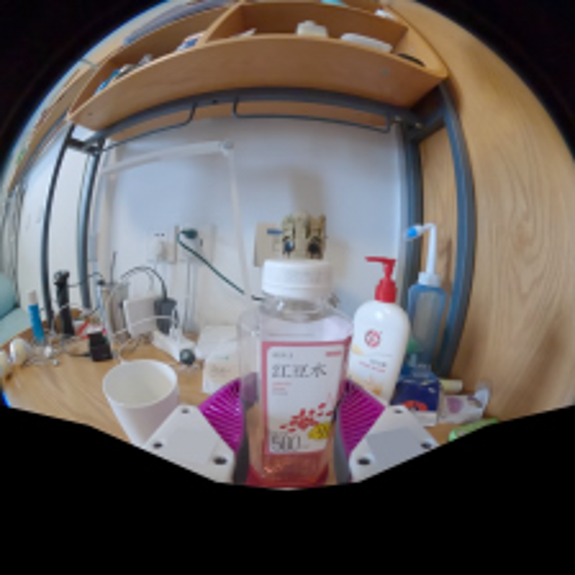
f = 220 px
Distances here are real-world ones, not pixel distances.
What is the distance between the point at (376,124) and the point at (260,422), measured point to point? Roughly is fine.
Straight line: 0.55 meters.

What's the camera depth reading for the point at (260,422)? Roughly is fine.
The camera is 0.10 meters from the point at (260,422).

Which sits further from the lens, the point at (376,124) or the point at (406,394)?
Probably the point at (376,124).

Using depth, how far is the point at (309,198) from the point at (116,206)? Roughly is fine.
Best guess: 0.49 meters.

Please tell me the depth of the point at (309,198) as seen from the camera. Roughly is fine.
0.44 meters, roughly.

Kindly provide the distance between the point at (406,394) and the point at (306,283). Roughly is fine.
About 0.26 meters apart.

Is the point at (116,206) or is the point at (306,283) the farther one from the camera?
The point at (116,206) is more distant.

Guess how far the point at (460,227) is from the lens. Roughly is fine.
0.25 meters.

